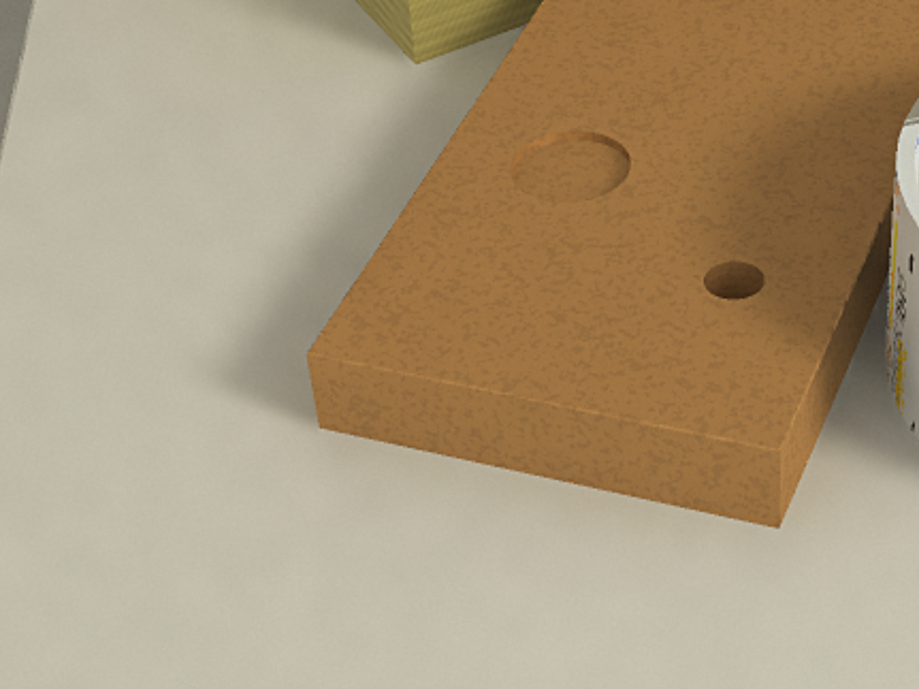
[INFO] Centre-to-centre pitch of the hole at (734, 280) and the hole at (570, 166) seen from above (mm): 66
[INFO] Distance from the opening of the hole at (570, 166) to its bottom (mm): 3
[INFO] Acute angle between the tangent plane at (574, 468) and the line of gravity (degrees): 0
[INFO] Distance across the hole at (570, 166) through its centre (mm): 32
